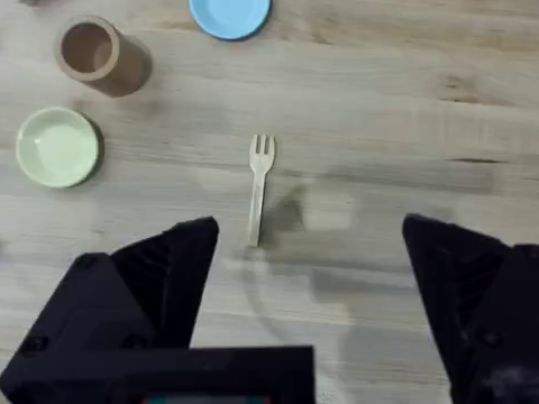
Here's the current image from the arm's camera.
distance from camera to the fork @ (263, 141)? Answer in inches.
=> 16.2
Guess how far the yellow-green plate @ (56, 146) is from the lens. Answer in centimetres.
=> 40.9
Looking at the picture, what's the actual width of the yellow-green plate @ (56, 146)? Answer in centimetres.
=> 8.2
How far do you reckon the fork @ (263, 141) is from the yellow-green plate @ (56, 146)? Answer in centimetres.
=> 20.6
